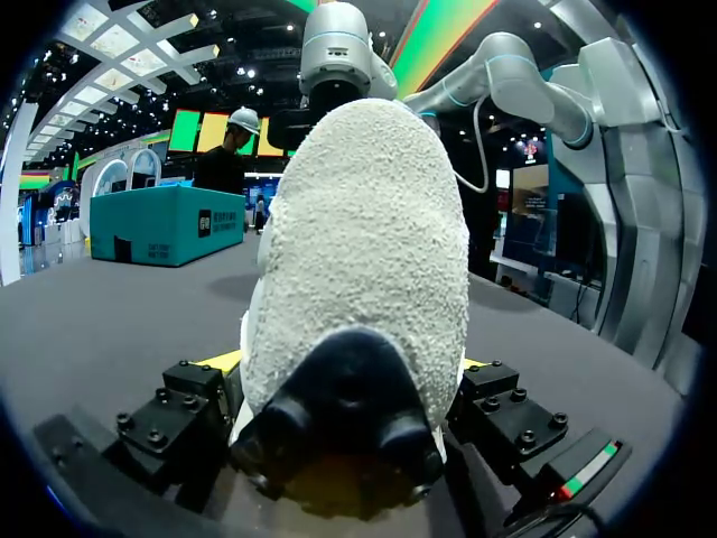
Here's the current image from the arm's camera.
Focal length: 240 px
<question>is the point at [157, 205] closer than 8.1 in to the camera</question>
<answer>nope</answer>
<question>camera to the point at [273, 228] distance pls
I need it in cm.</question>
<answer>~6.1 cm</answer>
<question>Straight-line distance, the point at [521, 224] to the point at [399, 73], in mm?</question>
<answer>~3384 mm</answer>
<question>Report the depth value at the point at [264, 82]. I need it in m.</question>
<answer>~4.040 m</answer>
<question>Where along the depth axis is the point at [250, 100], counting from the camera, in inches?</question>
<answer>~168.9 in</answer>
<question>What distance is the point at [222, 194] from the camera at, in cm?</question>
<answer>~47.8 cm</answer>
